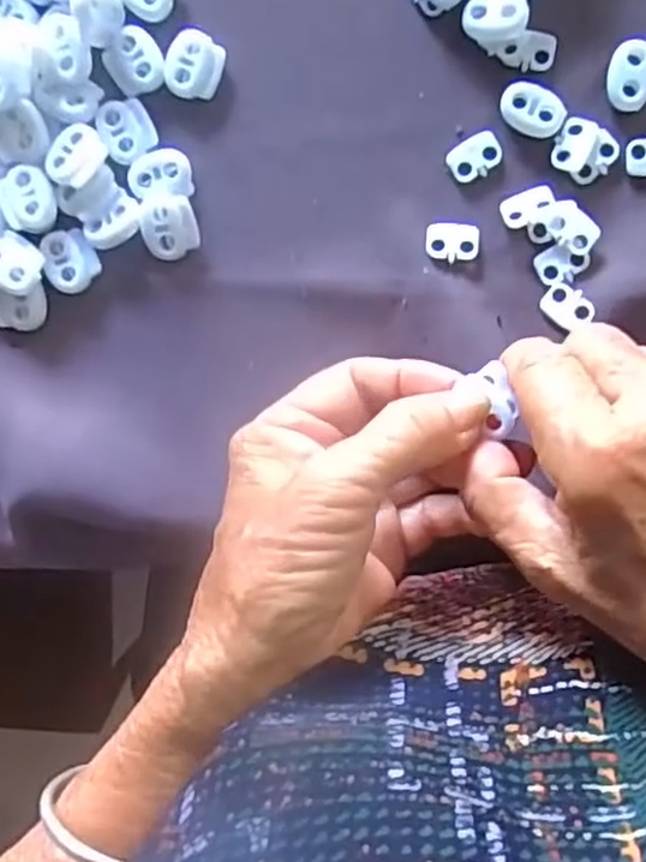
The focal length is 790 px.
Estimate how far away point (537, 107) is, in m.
0.27
